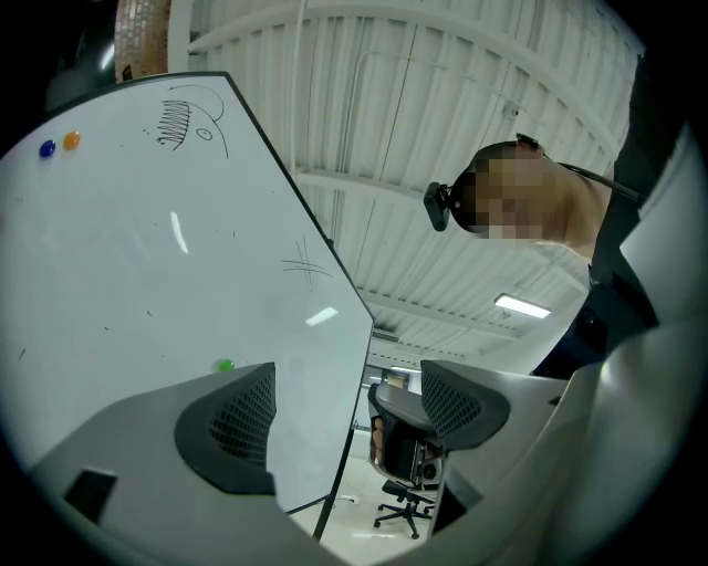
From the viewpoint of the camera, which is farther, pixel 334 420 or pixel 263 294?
pixel 334 420

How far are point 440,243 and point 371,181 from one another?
1110 millimetres

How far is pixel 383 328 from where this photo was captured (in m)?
3.821

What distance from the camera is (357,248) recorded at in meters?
2.209

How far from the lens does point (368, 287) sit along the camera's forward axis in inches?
112.42

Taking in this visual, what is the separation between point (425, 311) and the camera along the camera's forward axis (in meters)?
2.922

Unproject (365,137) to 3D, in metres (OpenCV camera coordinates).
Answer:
(0.100, -1.280, 1.193)

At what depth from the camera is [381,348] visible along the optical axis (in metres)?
4.445

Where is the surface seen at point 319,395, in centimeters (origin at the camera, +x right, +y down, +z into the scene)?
(-11.2, 36.0, 46.9)

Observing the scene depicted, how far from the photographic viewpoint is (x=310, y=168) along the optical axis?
1.445 metres

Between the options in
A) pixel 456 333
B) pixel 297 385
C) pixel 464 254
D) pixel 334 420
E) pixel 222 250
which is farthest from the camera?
pixel 456 333

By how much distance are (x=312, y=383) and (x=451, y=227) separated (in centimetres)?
196.8

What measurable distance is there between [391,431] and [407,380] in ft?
18.484

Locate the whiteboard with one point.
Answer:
(166,310)

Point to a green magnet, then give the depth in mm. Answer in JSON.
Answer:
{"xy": [225, 364], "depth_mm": 243}

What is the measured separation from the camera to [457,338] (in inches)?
138.70

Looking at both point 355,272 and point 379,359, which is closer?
point 355,272

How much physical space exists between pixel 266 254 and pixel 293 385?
13.39 inches

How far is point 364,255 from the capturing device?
230.6cm
